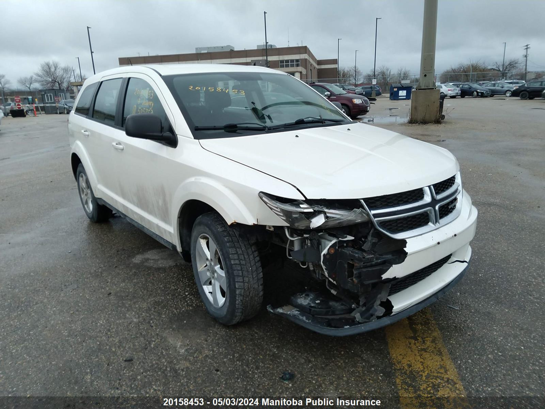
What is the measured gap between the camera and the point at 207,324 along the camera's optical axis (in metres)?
3.04

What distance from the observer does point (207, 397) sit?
7.73 ft

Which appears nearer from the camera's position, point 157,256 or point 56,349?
point 56,349

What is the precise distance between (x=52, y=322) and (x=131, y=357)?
87 cm

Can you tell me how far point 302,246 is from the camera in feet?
7.92

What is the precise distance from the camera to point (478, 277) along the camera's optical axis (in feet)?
11.8

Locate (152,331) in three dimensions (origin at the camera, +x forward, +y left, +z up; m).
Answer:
(2.97, 0.86, -0.91)

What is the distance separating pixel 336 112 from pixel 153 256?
7.90ft

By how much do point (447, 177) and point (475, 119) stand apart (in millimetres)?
15170

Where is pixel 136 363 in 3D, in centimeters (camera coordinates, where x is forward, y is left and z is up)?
(265, 87, -101)

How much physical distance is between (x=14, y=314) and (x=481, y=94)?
42.0m

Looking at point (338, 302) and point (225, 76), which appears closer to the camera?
point (338, 302)

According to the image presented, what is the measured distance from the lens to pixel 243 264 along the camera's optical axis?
2652 mm

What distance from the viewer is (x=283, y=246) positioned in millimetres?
2605

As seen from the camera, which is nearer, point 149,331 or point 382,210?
point 382,210

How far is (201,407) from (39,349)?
51.5 inches

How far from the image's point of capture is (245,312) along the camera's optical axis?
277cm

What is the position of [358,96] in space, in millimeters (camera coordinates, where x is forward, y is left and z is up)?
(18766, -3909, 4887)

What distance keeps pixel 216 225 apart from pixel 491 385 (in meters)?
1.89

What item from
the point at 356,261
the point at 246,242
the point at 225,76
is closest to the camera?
the point at 356,261

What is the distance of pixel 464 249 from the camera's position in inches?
114

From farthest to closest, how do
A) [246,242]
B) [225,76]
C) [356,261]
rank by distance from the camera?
[225,76]
[246,242]
[356,261]

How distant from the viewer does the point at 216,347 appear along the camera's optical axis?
9.08ft
